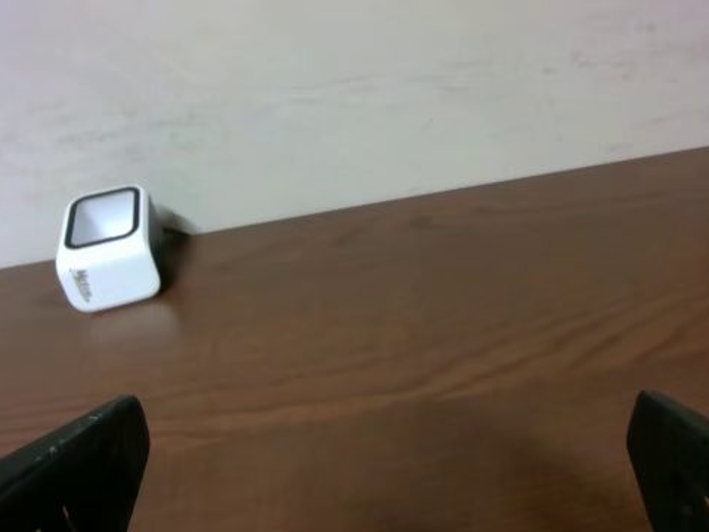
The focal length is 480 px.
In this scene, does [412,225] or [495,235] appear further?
[412,225]

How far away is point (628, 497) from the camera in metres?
0.237

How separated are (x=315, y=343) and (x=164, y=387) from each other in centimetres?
11.8

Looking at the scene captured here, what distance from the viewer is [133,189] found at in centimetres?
52.6

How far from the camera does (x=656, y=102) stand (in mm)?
565

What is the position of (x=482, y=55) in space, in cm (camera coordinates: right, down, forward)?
(14.3, -23.6, 52.6)

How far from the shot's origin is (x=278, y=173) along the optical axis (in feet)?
1.903

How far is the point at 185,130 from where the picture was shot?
0.548m

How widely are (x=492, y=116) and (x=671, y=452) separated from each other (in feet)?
1.761

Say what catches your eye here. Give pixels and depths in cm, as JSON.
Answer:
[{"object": "white scanner", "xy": [108, 247], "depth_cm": 46.8}]

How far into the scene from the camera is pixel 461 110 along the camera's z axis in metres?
0.555

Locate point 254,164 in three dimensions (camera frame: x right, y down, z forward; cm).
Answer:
(-11.7, -12.0, 57.3)

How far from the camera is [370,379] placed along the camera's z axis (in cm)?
34.2

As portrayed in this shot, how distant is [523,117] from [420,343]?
34.5cm

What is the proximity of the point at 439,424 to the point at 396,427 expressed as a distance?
0.027 m

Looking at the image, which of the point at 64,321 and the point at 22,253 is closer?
the point at 64,321

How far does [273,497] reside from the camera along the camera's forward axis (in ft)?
0.901

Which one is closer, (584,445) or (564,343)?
(584,445)
